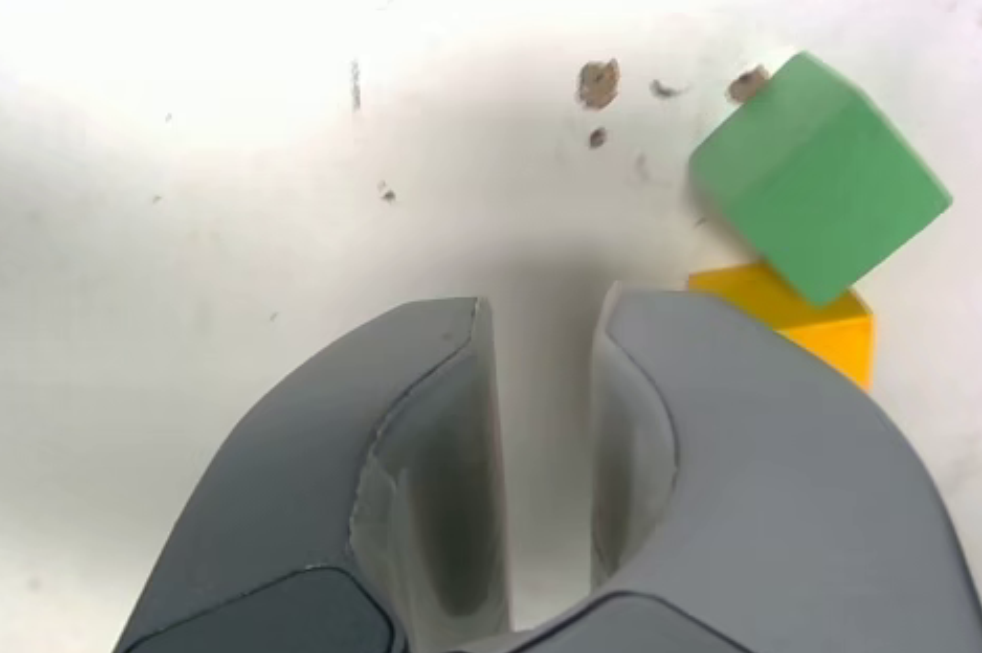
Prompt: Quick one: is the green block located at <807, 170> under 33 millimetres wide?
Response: No.

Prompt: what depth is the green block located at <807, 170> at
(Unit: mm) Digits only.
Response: 188

